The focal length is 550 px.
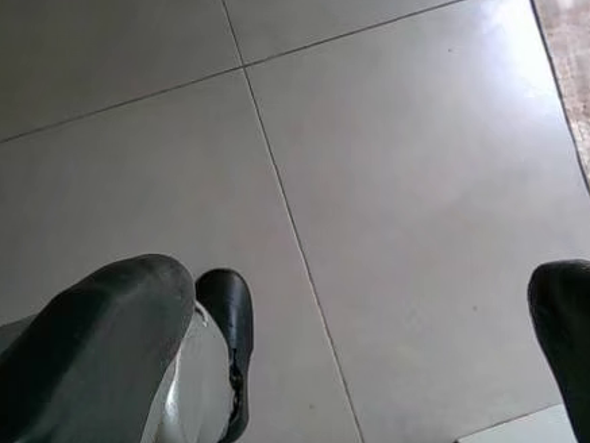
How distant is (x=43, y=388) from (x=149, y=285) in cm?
2.9

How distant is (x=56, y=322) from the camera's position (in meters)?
0.069

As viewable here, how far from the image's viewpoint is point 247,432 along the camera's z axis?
66.6 cm

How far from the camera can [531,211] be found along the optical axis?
2.162 feet

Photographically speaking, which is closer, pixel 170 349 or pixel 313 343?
pixel 170 349

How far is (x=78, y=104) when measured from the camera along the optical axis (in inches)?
25.79

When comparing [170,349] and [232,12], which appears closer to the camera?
[170,349]

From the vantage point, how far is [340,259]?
660 mm

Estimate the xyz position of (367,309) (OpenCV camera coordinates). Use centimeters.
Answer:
(8.9, 10.8, 66.1)

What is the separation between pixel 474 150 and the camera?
65.8 centimetres

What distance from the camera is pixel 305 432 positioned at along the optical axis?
0.665 metres

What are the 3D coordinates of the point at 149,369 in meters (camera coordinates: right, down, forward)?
(-0.024, 0.024, 0.089)

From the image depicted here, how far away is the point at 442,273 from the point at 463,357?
10.7cm

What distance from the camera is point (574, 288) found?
0.284 ft

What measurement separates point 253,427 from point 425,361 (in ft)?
0.741

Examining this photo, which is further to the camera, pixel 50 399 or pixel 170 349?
pixel 170 349

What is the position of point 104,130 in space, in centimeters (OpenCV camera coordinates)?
(-22.6, -10.8, 65.6)

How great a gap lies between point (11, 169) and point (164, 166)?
18.0cm

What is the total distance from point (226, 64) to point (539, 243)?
1.437 ft

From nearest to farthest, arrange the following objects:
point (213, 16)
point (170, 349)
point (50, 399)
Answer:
point (50, 399) → point (170, 349) → point (213, 16)

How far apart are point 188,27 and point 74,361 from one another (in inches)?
25.46

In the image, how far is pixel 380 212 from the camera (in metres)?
0.659

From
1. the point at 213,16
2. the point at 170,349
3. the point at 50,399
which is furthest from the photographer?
the point at 213,16
